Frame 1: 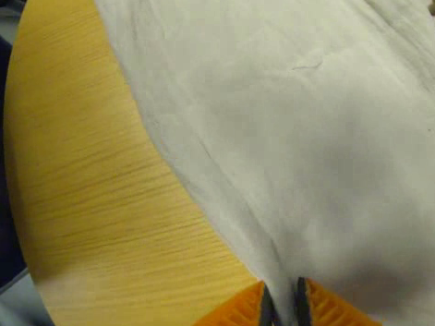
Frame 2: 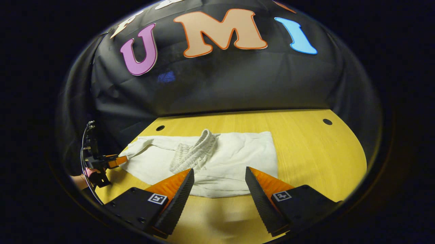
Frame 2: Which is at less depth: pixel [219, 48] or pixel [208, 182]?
pixel [208, 182]

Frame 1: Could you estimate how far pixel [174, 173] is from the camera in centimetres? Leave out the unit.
15.3

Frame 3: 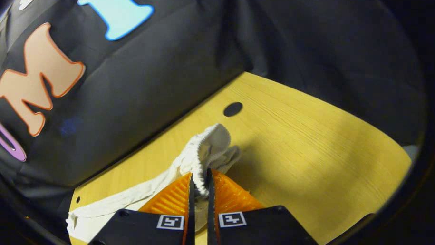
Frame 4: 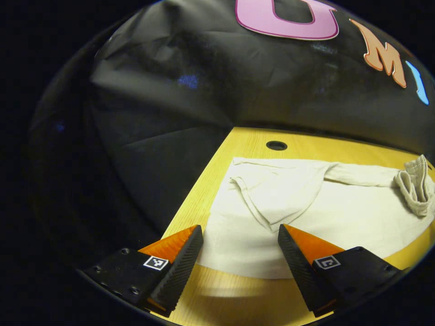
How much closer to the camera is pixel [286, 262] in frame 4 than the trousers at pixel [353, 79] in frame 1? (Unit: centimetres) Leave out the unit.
3.9

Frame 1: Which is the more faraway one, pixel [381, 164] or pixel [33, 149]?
pixel [33, 149]

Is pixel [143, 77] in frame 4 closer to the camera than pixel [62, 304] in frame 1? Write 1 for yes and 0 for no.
0

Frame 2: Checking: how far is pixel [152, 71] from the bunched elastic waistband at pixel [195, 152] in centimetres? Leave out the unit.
42.0

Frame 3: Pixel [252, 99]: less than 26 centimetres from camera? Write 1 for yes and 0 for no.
0

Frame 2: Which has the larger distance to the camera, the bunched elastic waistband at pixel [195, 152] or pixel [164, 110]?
pixel [164, 110]

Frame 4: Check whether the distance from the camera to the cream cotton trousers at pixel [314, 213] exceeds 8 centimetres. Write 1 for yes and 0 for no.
1

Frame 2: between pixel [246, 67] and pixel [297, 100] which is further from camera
pixel [297, 100]

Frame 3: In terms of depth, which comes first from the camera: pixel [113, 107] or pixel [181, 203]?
pixel [181, 203]

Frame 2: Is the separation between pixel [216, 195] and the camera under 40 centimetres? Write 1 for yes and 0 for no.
1

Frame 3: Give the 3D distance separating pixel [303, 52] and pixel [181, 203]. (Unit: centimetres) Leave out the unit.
61.9

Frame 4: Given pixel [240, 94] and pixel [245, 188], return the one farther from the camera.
pixel [240, 94]

